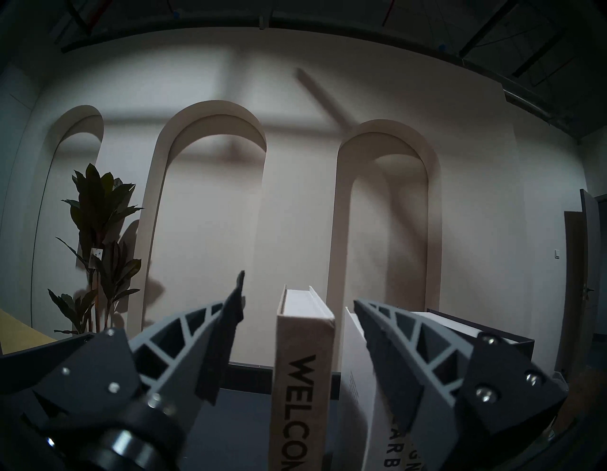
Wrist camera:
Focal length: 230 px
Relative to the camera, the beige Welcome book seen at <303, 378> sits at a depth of 0.4 feet.
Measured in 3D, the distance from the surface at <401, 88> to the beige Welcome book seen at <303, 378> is 7.0 feet.
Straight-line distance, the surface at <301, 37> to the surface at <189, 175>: 4.8 feet.
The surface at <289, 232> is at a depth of 4.9 feet.
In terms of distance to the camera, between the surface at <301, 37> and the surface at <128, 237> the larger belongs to the surface at <301, 37>.
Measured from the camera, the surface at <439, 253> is 5.1 feet away.
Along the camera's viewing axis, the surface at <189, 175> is 5.6 feet out.
